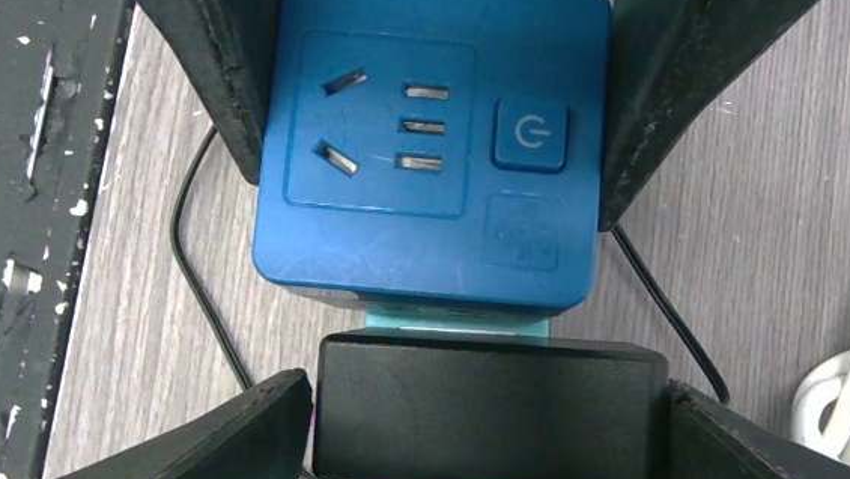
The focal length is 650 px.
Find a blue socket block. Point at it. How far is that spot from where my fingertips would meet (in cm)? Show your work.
Where the fingertips would meet: pixel (476, 390), depth ≈ 14.9 cm
Blue socket block: pixel (429, 178), depth ≈ 11.0 cm
Ahead = object depth - fingertip depth = 11.0 - 14.9 = -3.9 cm
Right of the fingertips ≈ -0.7 cm
Down from the fingertips ≈ -4.0 cm
Straight-line distance = sqrt(ahead^2 + right^2 + down^2) = sqrt((-3.9)^2 + (-0.7)^2 + (-4.0)^2) = 5.6 cm
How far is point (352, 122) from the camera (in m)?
0.111
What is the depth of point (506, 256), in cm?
11.0
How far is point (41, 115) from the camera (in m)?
0.198
